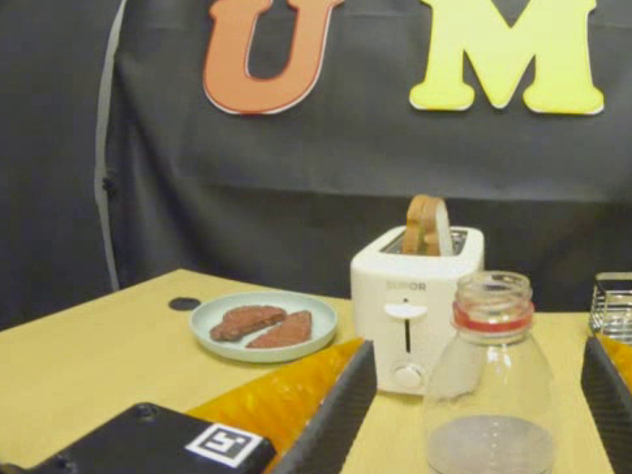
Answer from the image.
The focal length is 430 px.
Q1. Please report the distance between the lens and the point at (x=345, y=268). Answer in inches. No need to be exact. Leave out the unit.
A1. 30

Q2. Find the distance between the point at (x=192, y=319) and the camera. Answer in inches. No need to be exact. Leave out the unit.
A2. 21

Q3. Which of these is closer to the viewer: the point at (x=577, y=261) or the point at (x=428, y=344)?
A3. point at (x=428, y=344)

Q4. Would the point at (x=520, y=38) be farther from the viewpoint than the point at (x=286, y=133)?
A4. No.

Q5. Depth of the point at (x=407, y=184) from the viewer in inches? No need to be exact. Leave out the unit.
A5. 27

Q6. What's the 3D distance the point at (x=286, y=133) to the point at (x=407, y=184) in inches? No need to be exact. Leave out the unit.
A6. 10

